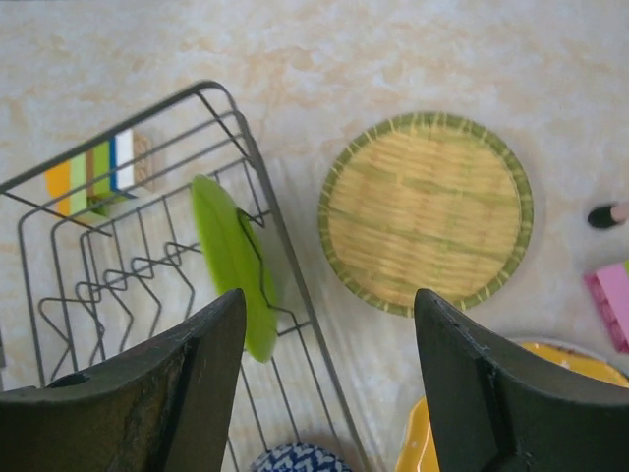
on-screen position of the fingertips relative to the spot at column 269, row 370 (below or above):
above
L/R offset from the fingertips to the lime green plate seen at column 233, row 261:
0.067m to the left
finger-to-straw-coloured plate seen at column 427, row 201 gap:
0.245m
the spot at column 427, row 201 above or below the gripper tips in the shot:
above
